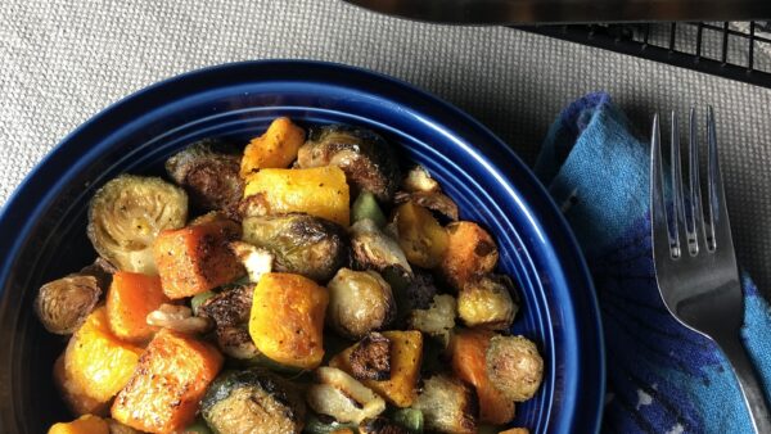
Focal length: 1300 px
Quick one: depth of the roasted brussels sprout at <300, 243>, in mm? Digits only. 414
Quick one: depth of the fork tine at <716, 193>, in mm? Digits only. 462
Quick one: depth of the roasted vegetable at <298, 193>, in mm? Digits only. 425
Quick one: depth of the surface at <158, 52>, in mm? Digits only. 510
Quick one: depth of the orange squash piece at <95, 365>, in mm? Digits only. 412
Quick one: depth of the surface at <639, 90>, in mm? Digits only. 513
